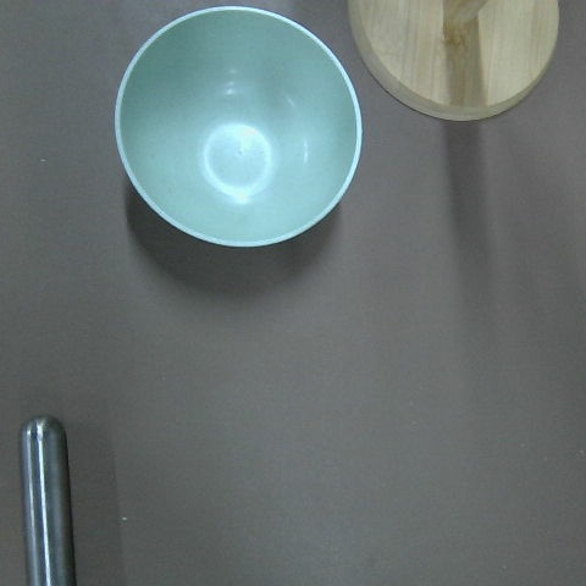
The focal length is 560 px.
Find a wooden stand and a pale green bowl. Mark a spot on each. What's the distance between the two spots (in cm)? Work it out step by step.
Wooden stand: at (458, 60), depth ≈ 37.7 cm
Pale green bowl: at (238, 125), depth ≈ 35.4 cm
Offset across the image ≈ 15.2 cm
Depth offset = 37.7 − 35.4 = 2.3 cm
Distance = √(offset across the image² + depth offset²) = √(15.2² + 2.3²) = 15.4 cm
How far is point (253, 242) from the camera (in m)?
0.30
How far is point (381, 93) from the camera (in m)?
0.38
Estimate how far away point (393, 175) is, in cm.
37.6
